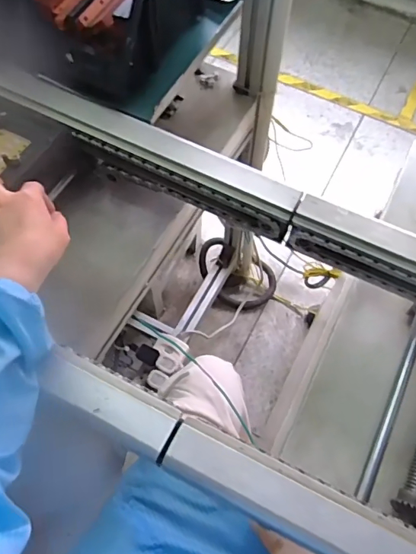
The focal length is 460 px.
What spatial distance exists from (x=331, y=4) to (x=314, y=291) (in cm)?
136.6

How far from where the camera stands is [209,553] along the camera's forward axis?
510 mm

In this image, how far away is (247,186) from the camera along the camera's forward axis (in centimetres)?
54.0

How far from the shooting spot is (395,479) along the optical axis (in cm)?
49.1

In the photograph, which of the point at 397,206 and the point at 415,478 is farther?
the point at 397,206

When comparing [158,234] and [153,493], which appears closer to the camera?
[153,493]

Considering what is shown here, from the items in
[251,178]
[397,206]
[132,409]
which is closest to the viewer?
[132,409]

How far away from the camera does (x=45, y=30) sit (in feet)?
1.903

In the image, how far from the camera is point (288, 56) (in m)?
1.811

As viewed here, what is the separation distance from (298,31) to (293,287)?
3.727ft

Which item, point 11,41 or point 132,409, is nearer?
point 132,409

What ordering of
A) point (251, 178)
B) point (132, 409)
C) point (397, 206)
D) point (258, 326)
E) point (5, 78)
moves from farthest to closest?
point (258, 326), point (397, 206), point (5, 78), point (251, 178), point (132, 409)

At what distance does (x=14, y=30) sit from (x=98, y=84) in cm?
11.5

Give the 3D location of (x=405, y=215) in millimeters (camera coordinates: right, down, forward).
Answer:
(292, -88, 675)

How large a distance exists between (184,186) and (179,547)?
1.390 feet

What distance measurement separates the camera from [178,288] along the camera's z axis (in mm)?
1332

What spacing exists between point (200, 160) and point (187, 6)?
0.858 feet

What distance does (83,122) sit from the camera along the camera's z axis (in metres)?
0.575

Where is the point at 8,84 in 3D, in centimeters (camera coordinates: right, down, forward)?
(-25.2, -24.1, 60.2)

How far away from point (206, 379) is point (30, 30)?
1.677 feet

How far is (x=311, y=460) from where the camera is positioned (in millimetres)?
490

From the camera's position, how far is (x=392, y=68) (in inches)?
72.15

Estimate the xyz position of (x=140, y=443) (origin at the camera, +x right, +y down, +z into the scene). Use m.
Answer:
(-0.058, 0.147, 0.396)
